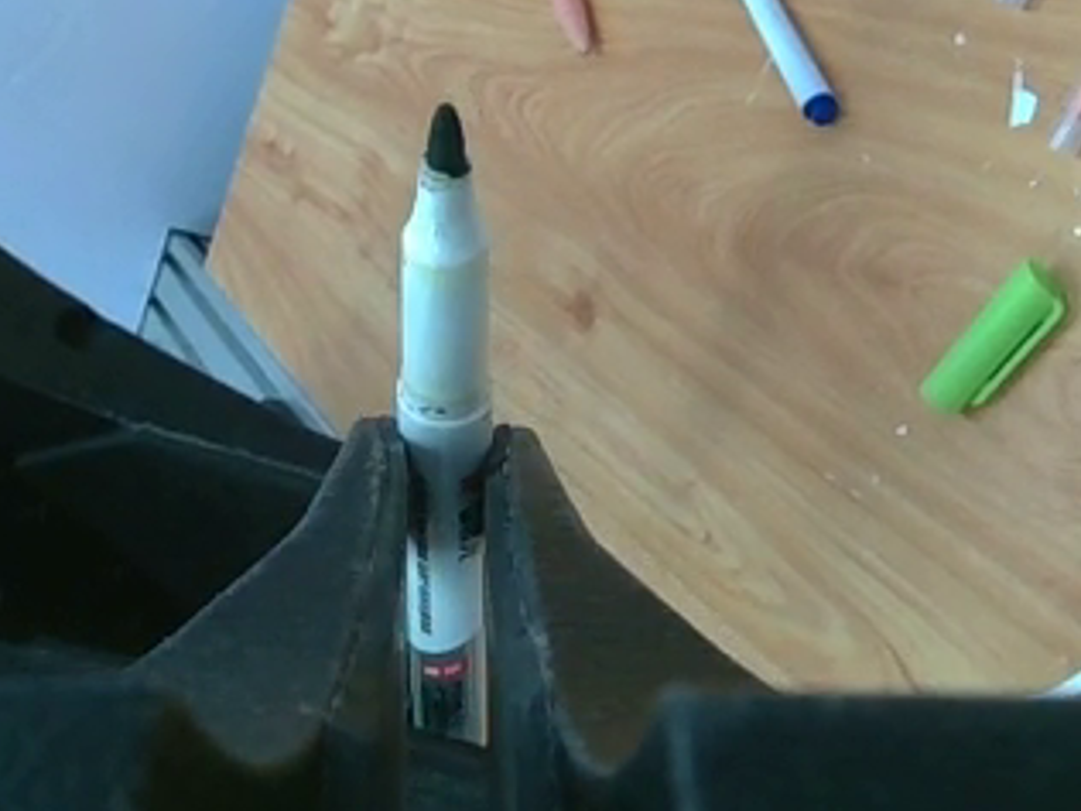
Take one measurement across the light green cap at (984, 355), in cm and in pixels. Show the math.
True size ≈ 4.1 cm
Edge pixels: (939, 407), (1052, 279)
Size in the image = √((1052 − 939)² + (407 − 279)²) = 171 px
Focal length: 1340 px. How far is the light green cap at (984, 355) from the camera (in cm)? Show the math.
Depth = focal length × true size / size in the image = 1340 × 4.1 / 171 = 32.1 cm
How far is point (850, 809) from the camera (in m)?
0.032
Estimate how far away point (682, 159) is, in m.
0.430
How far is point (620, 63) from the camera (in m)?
0.468
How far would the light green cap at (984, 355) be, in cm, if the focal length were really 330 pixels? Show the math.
Depth = focal length × true size / size in the image = 330 × 4.1 / 171 = 7.9 cm
